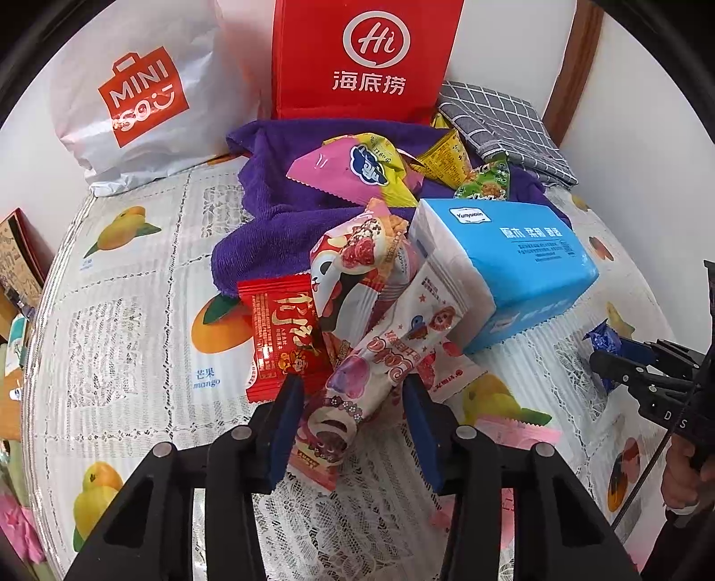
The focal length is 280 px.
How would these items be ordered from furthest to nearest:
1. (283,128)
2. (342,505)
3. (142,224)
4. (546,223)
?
1. (283,128)
2. (142,224)
3. (546,223)
4. (342,505)

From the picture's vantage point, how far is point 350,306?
12.1 centimetres

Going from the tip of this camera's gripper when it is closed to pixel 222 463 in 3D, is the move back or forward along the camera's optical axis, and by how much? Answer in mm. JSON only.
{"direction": "back", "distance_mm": 71}

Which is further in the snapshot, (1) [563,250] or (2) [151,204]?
(2) [151,204]

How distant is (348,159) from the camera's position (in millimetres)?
175

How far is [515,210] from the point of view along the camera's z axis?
0.172 meters

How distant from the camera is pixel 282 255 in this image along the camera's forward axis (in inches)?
6.57

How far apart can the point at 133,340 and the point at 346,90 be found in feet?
1.139

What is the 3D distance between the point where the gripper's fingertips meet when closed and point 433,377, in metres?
0.044

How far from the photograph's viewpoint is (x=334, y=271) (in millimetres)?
124

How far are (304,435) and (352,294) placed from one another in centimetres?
6.5

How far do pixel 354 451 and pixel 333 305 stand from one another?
75mm

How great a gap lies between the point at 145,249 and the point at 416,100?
1.223 ft

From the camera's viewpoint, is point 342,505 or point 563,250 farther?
point 563,250

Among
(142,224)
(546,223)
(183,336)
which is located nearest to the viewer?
(183,336)

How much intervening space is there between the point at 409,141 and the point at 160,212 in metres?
0.319

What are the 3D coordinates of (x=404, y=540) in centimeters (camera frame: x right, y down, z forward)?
(2.6, 11.4, 9.9)

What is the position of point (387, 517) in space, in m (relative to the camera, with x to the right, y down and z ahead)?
(0.017, 0.103, 0.107)

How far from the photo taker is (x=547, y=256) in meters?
0.147

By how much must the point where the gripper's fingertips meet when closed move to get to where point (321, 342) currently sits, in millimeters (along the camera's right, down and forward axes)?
(-16, -18, 8)

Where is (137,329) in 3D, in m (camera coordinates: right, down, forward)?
(-0.145, 0.013, 0.143)

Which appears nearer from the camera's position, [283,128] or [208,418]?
[208,418]

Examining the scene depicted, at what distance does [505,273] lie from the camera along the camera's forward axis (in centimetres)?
13.2

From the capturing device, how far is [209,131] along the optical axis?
0.228 meters

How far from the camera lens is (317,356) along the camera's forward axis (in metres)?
0.137

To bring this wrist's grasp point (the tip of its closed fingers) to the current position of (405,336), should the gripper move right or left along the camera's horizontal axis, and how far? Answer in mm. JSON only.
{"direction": "right", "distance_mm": 22}

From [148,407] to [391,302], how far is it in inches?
5.80
